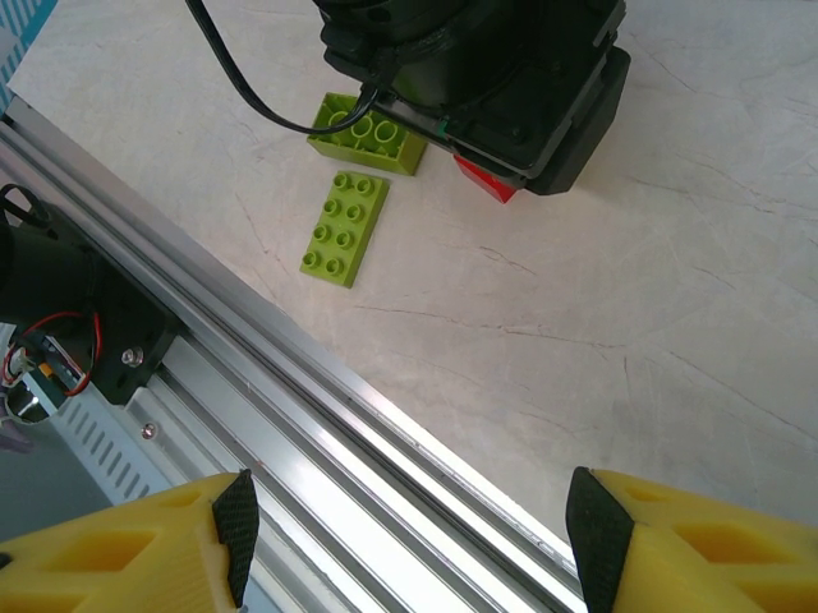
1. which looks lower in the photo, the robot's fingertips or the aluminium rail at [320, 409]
the robot's fingertips
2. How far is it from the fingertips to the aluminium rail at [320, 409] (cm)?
19
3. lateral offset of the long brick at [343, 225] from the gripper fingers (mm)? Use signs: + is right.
-36
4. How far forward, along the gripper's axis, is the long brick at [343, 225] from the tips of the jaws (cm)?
21
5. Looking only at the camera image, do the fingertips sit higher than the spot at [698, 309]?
no
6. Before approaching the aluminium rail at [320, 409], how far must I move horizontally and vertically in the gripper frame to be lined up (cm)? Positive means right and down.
[-5, 10]
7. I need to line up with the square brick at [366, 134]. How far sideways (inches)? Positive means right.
-1
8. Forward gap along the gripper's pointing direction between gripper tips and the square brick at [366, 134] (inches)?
9
